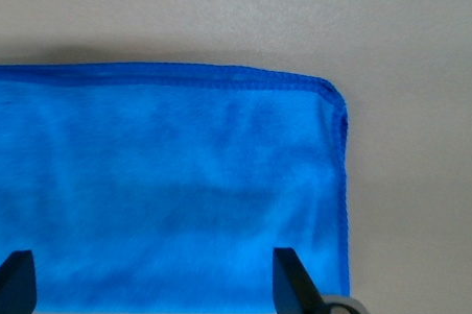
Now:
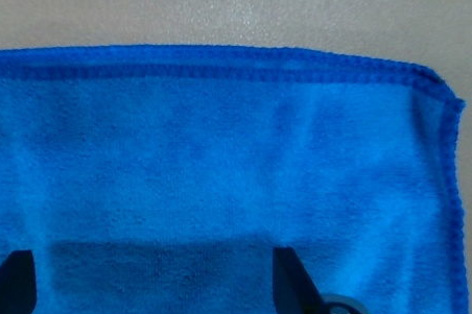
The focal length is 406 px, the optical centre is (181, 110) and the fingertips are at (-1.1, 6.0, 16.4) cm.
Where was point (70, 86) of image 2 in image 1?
[88, 90]
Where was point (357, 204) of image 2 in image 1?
[279, 171]
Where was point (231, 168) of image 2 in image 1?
[195, 145]
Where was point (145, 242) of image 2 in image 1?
[138, 193]
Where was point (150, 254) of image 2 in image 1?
[142, 201]
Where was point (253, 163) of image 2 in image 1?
[210, 142]
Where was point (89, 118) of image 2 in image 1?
[101, 111]
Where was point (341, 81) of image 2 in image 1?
[271, 89]
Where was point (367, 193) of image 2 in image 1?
[286, 163]
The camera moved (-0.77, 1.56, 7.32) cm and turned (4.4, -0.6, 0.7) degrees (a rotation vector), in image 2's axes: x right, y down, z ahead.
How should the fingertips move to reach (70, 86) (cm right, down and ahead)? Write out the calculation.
Same point in image 1: (88, 90)
Lens distortion: small
Without the rotation = (88, 90) rotated by (-4.4, 0.6, -0.7) degrees = (92, 122)
Shift in y = 122 − 86 = 36 px
Pixels from centre = 122 − 110 = 12 px
Depth = (focal length × move down − pixels from centre × move ahead) ÷ shift = (406 × 1.56 − 12 × 7.32) ÷ 36 = (633.36 − 87.84) ÷ 36 = 545.52 ÷ 36 = 15.2 cm
Right of the camera = (x − centre x) × depth ÷ focal length = (70 − 181) × 15.2 ÷ 406 = -4.2 cm
Down from the camera = (y − centre y) × depth ÷ focal length = (86 − 110) × 15.2 ÷ 406 = -0.9 cm
From the fingertips = (right, down, depth) − fingertips = (-4.2, -0.9, 15.2) − (-1.1, 6.0, 16.4) = (-3.1, -6.9, -1.2) cm
Between the fingers? no
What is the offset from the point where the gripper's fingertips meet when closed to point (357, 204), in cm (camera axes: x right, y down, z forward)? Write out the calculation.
Same point in image 1: (279, 171)
Lens distortion: small
Without the rotation = (279, 171) rotated by (-4.4, 0.6, -0.7) degrees = (286, 202)
Shift in x = 286 − 357 = -71 px
Pixels from centre = 286 − 181 = 105 px
Depth = (focal length × move right − pixels from centre × move ahead) ÷ shift = (406 × (-0.77) − 105 × 7.32) ÷ (-71) = (-312.62 − 768.6) ÷ (-71) = -1081.22 ÷ (-71) = 15.2 cm
Right of the camera = (x − centre x) × depth ÷ focal length = (357 − 181) × 15.2 ÷ 406 = 6.6 cm
Down from the camera = (y − centre y) × depth ÷ focal length = (204 − 110) × 15.2 ÷ 406 = 3.5 cm
From the fingertips = (right, down, depth) − fingertips = (6.6, 3.5, 15.2) − (-1.1, 6.0, 16.4) = (7.7, -2.5, -1.2) cm
Between the fingers? no
